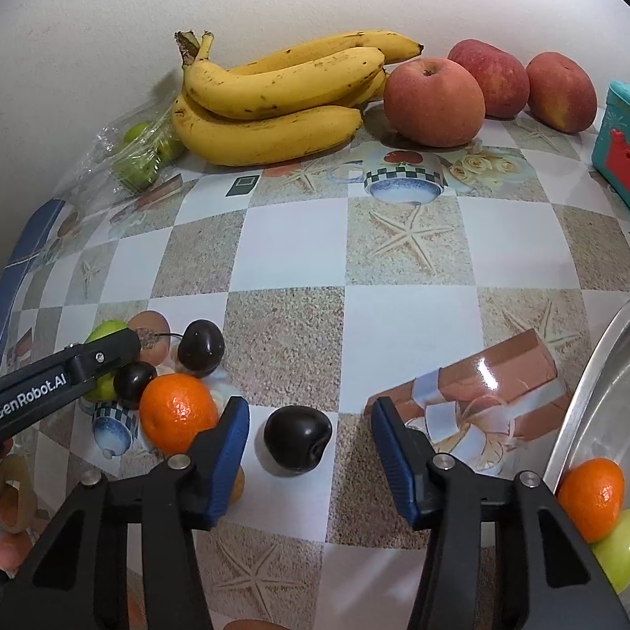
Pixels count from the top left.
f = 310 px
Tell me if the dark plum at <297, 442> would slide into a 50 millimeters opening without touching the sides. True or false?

True

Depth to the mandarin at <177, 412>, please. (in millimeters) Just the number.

119

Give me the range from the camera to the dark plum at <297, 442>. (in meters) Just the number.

0.111

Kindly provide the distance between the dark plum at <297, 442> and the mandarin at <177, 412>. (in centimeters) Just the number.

5.3

